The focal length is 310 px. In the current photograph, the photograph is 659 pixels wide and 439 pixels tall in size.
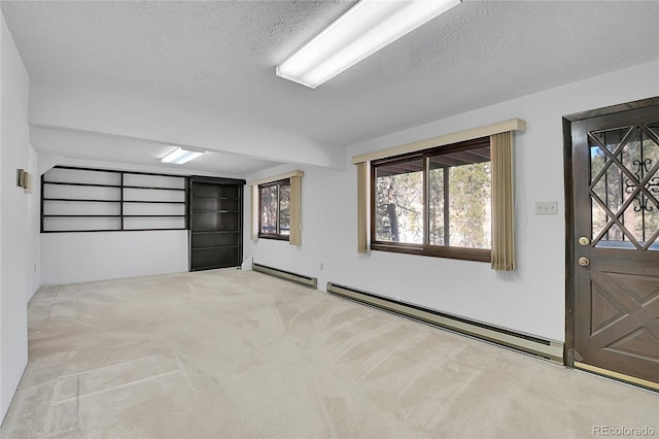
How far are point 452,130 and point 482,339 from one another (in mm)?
2255

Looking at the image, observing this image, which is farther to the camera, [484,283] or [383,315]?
[383,315]

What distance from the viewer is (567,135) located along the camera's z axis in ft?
8.91

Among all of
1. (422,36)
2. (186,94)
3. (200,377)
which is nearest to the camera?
(422,36)

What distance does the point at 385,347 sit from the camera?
9.71 feet

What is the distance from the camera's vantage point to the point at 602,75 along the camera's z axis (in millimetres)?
2510

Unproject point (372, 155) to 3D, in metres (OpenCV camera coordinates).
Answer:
(0.59, -0.89, 4.34)

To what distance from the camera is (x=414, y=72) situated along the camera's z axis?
2.46 meters

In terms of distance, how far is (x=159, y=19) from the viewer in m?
1.82

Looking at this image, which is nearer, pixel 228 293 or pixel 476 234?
pixel 476 234

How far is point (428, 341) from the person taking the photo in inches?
123

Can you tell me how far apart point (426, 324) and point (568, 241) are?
1704 millimetres

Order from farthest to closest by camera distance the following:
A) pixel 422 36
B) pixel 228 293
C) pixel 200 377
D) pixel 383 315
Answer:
pixel 228 293, pixel 383 315, pixel 200 377, pixel 422 36

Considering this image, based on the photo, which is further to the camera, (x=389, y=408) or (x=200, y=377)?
(x=200, y=377)

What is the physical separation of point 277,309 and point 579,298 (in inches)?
128

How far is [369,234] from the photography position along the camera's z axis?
4508 mm

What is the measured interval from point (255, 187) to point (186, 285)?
283cm

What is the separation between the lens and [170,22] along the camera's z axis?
1.84 metres

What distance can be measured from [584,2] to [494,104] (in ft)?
4.90

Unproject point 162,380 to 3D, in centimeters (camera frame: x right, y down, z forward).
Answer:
(-125, 121, 234)

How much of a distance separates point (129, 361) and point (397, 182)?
3.55 m

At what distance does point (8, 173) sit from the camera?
6.67 feet

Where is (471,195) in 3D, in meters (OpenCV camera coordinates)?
(1.56, -0.27, 3.44)
